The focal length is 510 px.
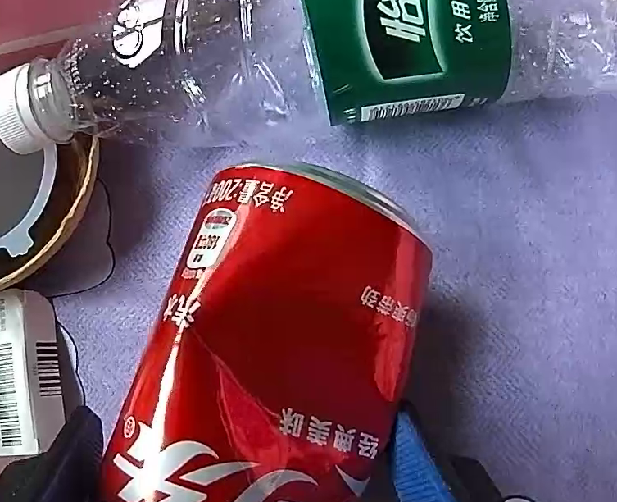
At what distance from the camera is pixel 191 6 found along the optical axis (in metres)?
0.121

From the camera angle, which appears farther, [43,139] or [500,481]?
[43,139]

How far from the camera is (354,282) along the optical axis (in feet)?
0.325

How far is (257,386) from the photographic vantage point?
0.089 metres

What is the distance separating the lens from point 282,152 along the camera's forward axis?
174 mm

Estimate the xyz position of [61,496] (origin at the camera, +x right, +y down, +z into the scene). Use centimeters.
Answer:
(-4.5, 4.5, 7.7)

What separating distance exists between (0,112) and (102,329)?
84 mm

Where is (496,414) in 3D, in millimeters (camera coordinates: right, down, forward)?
(57, 47, 136)

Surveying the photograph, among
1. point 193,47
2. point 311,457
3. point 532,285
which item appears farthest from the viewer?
point 532,285

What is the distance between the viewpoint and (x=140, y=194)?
17.9 cm

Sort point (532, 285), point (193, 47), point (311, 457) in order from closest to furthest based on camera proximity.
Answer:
point (311, 457) → point (193, 47) → point (532, 285)

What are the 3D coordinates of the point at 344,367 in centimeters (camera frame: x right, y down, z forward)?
(0.7, 2.2, 9.6)

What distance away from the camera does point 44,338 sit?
0.156 m

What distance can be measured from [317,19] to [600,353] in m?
0.126

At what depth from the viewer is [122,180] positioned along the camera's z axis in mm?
183

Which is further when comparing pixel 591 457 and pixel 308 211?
pixel 591 457

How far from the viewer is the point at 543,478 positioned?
0.127 m

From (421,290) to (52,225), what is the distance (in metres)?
0.126

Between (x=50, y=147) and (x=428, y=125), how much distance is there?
0.139 m

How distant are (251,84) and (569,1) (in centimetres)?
9.6

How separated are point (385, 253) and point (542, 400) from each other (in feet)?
0.252

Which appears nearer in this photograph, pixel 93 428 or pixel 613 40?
pixel 93 428

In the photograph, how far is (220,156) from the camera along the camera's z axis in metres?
0.178
